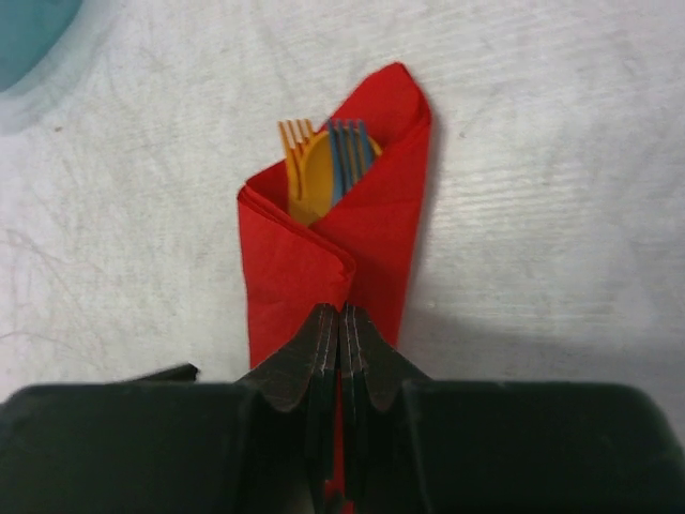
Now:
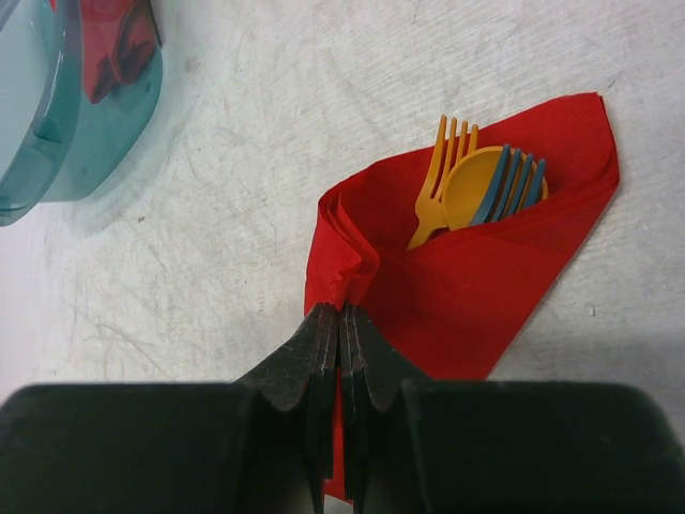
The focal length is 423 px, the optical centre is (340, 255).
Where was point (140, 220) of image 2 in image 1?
[57, 130]
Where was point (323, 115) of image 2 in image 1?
[240, 59]
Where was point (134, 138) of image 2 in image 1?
[55, 38]
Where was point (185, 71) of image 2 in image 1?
out of view
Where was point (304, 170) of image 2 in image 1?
[215, 114]
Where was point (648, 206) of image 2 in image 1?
[497, 218]
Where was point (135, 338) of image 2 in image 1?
[43, 251]
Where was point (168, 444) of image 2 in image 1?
on the gripper
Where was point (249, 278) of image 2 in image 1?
[153, 213]
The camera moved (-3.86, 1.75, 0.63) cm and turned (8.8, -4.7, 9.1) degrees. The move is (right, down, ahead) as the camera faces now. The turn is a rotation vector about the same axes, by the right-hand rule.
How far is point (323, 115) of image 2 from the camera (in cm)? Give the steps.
In image 1: (240, 59)
Lens distortion: small
Corrected for the turn = (240, 59) rotated by (-8.8, 4.7, -9.1) degrees = (258, 150)
Parallax in x = 258 − 323 = -65 px
Pixels from centre = 258 − 340 = -82 px
Depth = (focal length × move right − pixels from centre × move ahead) / parallax = (423 × (-3.86) − (-82) × 0.63) / (-65) = (-1632.78 − (-51.66)) / (-65) = -1581.12 / (-65) = 24.3 cm
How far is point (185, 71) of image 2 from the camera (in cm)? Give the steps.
In image 1: out of view, so can't triangulate
Estimated depth ≈ 31.8 cm
